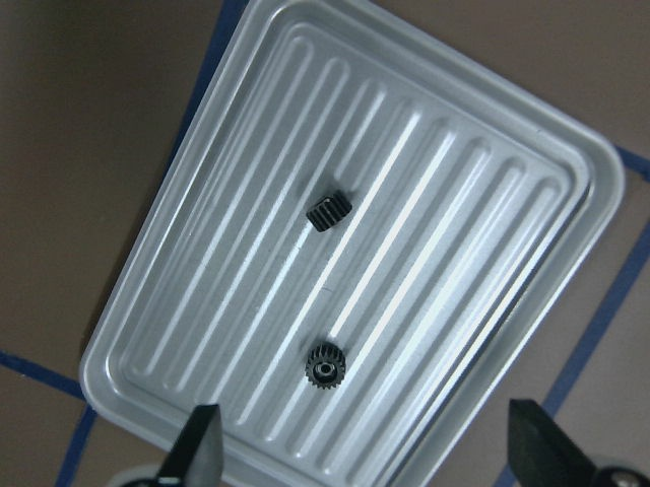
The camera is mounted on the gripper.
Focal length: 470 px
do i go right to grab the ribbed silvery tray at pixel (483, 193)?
Yes
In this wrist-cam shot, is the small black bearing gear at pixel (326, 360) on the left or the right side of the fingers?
Left, I think.
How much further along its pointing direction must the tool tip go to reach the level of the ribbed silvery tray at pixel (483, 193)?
8.1 centimetres in the pointing direction.
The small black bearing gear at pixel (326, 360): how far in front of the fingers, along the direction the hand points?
Around 8.6 centimetres to go.
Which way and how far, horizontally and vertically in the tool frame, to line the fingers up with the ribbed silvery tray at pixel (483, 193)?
The gripper should go 6.5 centimetres to the right and 7.4 centimetres up.
